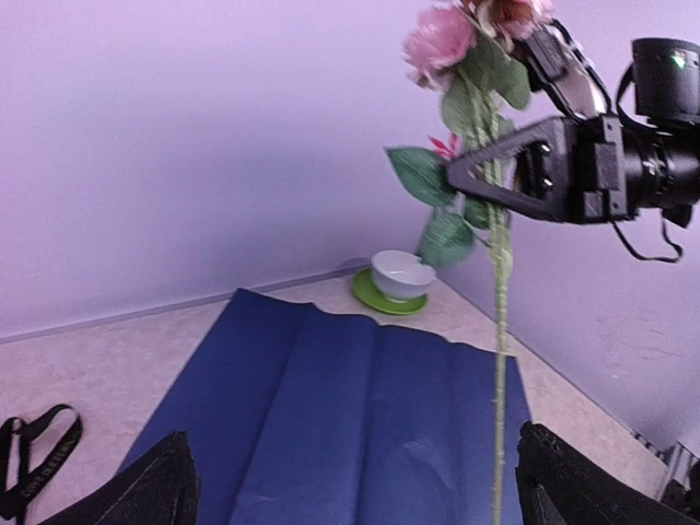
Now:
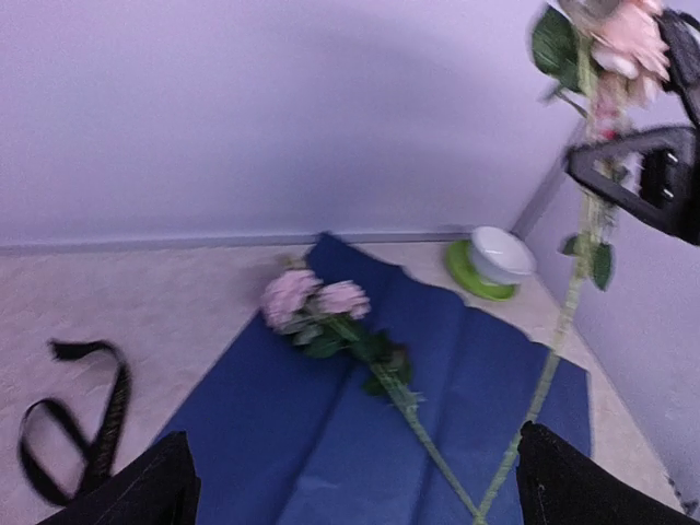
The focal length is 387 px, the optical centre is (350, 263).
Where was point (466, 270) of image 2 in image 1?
[374, 295]
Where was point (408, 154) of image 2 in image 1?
[295, 202]
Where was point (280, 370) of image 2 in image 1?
[210, 408]
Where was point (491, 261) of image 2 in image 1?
[394, 280]
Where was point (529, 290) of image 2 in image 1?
[439, 298]
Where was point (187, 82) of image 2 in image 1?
[91, 175]
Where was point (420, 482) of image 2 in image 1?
[355, 483]
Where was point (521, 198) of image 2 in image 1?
[418, 219]
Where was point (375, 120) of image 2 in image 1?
[257, 179]
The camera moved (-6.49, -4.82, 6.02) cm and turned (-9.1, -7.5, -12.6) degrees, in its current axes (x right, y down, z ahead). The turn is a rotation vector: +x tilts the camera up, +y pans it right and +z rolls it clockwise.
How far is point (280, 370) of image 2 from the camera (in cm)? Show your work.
Match in image 1: (210, 408)
Lens distortion: too large to triangulate
Depth by eye ≈ 42.1 cm
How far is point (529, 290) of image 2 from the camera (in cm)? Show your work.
Match in image 1: (439, 298)
Lens distortion: too large to triangulate
Depth by eye ≈ 69.4 cm
